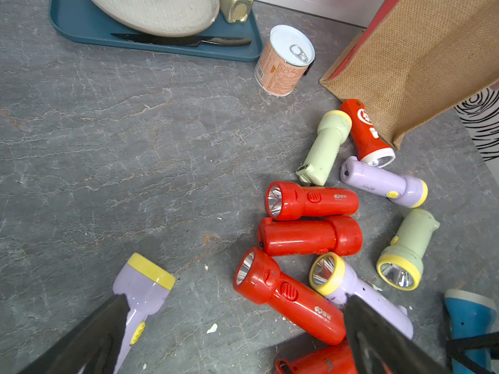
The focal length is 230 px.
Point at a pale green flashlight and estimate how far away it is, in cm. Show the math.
Position in the image: (335, 125)
Opposite edges: (313, 143), (336, 154)
Span in the image = √((336 - 313)² + (154 - 143)²) = 25 px
Real span ≈ 3.5 cm
Distance from the camera = focal length × real span / span in the image = 230 × 3.5 / 25 = 32.2 cm
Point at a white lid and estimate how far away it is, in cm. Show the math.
Position in the image: (292, 45)
Opposite edges: (274, 27), (310, 63)
Span in the image = √((310 - 274)² + (63 - 27)²) = 51 px
Real span ≈ 7.4 cm
Distance from the camera = focal length × real span / span in the image = 230 × 7.4 / 51 = 33.4 cm
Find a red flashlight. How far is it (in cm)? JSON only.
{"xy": [292, 201], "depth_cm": 25.7}
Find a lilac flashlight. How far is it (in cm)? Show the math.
Position in the image: (404, 190)
Opposite edges: (341, 168), (426, 197)
Span in the image = √((426 - 341)² + (197 - 168)²) = 90 px
Real span ≈ 12.7 cm
Distance from the camera = focal length × real span / span in the image = 230 × 12.7 / 90 = 32.5 cm
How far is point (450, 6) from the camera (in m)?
0.286
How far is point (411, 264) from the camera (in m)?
0.272
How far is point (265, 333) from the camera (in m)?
0.238
